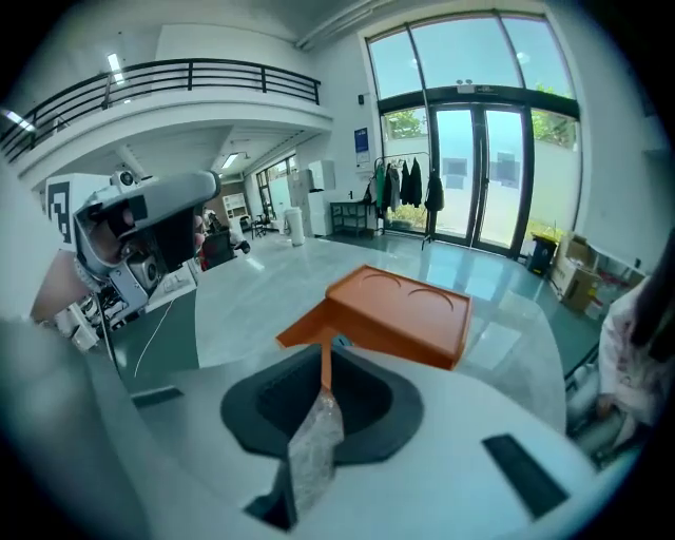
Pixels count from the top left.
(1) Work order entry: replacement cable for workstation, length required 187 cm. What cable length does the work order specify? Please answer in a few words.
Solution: 187 cm
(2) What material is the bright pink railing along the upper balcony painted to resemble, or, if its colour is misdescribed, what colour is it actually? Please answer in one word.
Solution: Black
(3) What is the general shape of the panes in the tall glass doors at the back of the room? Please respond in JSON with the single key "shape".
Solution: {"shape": "rectangular"}
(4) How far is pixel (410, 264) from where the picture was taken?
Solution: 0.49 m
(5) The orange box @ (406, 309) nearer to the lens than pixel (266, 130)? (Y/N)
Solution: Y
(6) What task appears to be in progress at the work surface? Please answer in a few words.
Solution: Robotic handling of an object
